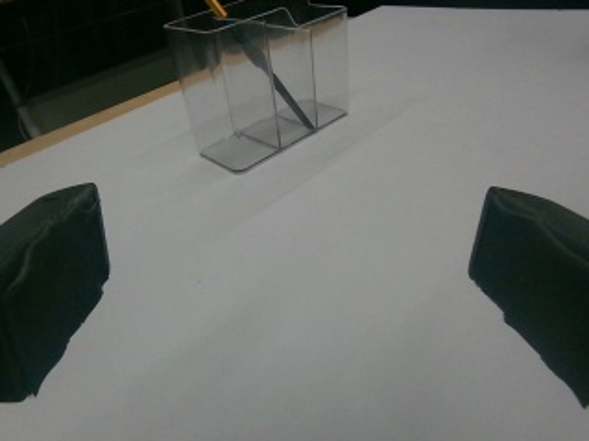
- 3D distance between pixel x=10, y=95 and pixel x=12, y=48: 17.7cm
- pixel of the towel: can't see any towel
- pencil in frame: yes
